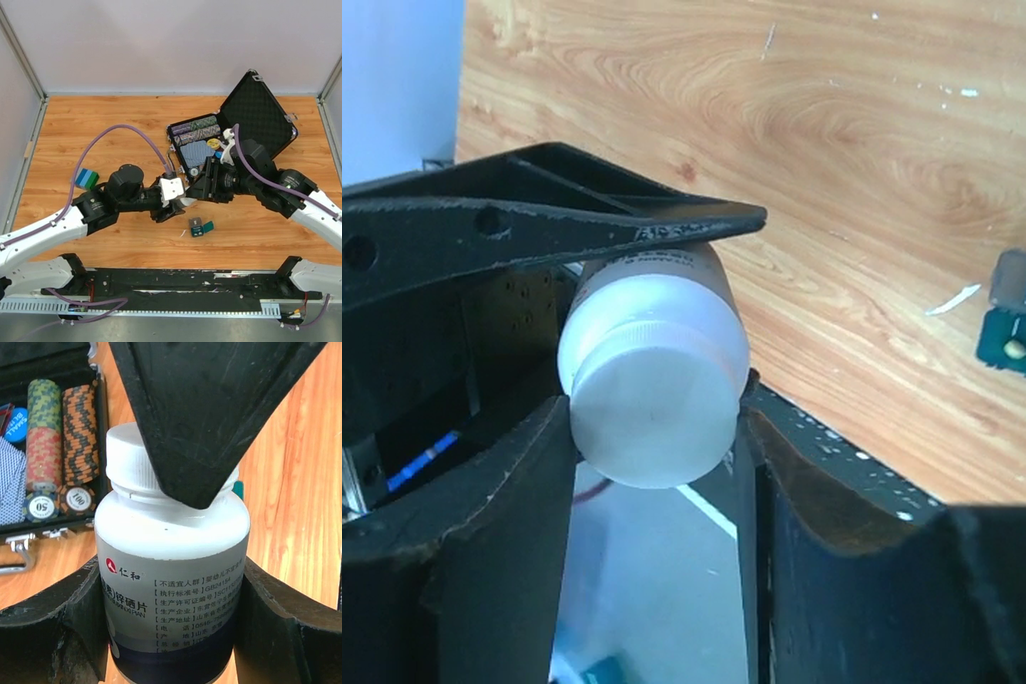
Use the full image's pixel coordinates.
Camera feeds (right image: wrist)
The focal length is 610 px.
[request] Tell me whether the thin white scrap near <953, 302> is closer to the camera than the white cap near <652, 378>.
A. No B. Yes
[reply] A.
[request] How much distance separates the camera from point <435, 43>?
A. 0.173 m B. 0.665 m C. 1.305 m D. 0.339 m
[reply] B.
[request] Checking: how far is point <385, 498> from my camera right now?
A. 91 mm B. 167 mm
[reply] B.
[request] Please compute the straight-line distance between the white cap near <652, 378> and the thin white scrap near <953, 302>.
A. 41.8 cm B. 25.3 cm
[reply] B.
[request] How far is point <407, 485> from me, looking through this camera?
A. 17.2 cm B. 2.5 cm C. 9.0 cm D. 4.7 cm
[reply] A.
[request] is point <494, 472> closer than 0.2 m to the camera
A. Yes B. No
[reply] A.
